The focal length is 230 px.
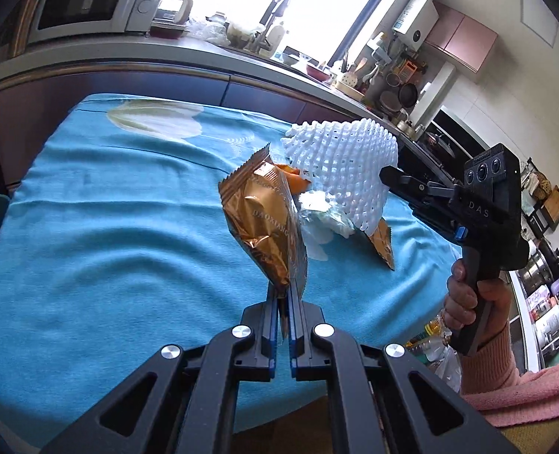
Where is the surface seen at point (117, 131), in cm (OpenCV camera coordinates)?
(-20.5, -12.1, 21.9)

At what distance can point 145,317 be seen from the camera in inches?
4.82

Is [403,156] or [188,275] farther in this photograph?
[403,156]

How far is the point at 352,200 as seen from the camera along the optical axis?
0.598 ft

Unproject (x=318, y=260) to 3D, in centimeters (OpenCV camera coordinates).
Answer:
(4.0, 3.5, 23.5)

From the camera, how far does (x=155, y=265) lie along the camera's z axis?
14.9cm

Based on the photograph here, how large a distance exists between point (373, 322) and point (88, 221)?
11.00 inches

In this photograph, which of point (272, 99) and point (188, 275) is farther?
point (272, 99)

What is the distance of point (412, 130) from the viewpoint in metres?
1.618

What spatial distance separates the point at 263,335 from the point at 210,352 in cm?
2.1

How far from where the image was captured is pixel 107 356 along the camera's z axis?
0.092 metres

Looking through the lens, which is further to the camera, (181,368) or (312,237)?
(312,237)

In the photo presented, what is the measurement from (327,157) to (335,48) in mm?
1775

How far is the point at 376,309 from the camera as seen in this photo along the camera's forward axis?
223 mm

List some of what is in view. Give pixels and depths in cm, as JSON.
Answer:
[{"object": "blue-clothed table", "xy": [92, 248], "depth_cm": 12.7}, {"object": "gold wrapper", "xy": [263, 225], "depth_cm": 9.9}]

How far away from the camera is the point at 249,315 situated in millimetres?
90

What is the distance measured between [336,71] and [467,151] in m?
1.230

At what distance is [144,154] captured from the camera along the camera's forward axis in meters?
0.216
